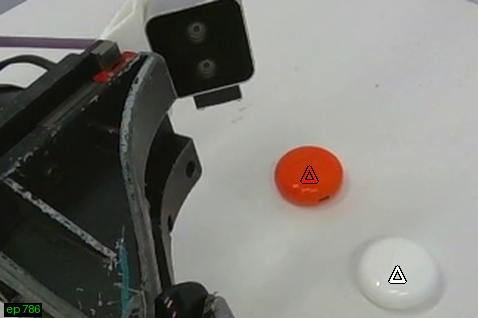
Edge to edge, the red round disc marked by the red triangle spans 4.9cm.
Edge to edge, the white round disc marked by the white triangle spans 5.1cm.
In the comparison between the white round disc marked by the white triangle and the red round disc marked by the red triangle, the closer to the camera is the white round disc.
